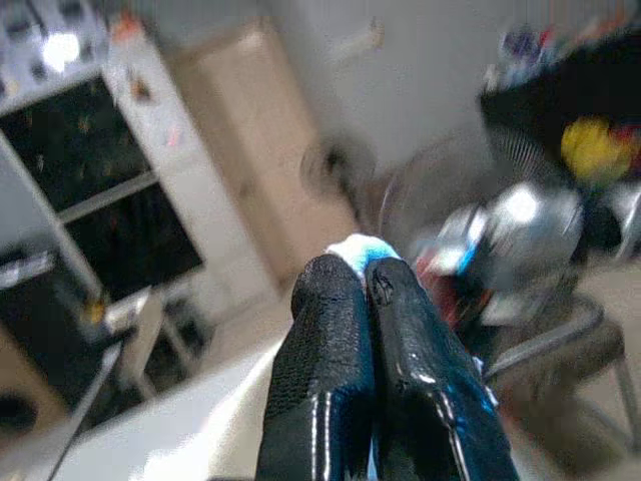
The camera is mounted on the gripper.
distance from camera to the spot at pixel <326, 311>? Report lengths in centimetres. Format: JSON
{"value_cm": 7.0}
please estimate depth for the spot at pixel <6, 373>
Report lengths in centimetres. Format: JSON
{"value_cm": 86.5}
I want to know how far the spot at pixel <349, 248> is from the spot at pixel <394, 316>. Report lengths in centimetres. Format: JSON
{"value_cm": 3.3}
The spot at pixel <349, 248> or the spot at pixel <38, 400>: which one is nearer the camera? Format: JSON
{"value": "spot at pixel <349, 248>"}
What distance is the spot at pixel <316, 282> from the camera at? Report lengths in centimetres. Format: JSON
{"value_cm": 8.0}
